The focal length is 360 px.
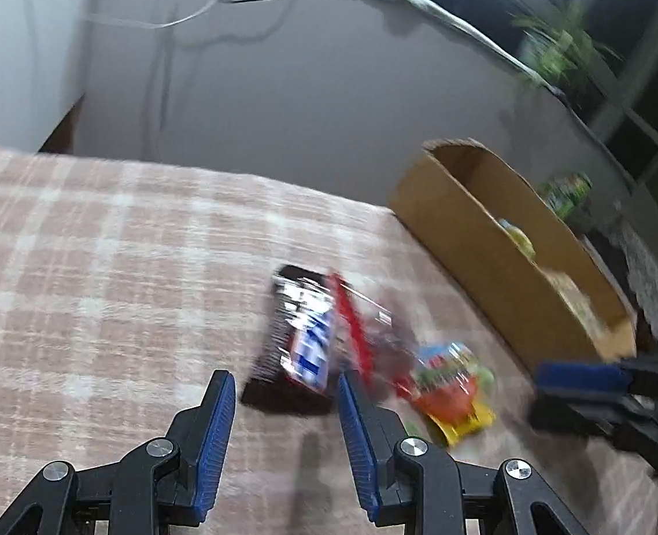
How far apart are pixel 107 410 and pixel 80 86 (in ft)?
1.845

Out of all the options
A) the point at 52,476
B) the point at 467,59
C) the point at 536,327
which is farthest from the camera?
the point at 467,59

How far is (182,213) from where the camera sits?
0.626ft

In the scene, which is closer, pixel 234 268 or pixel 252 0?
pixel 234 268

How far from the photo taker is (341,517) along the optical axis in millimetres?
121

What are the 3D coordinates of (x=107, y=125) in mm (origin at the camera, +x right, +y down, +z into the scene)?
(-390, -265, 515)

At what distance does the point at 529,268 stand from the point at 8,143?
19.17 inches

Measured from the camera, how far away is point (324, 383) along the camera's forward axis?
14.1 cm

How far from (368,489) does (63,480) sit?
69 millimetres

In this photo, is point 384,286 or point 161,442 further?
point 384,286

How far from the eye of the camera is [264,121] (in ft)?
1.960

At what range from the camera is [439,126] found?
670 mm

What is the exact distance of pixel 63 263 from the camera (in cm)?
13.8

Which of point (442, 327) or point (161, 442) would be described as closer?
point (161, 442)

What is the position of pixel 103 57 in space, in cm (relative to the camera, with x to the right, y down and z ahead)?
(-35.2, -35.5, 42.1)

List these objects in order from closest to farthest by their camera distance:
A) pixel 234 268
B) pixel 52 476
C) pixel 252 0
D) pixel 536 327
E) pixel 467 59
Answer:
pixel 52 476 < pixel 234 268 < pixel 536 327 < pixel 252 0 < pixel 467 59

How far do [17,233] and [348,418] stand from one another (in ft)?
0.600

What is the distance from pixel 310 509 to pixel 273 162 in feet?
2.090

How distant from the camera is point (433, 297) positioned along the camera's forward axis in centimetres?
23.9

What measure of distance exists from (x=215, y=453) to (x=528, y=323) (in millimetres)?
224

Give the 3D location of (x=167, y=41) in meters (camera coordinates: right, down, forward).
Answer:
(-0.241, -0.365, 0.440)

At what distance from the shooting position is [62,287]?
0.429ft

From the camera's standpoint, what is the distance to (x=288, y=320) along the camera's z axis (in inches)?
6.09
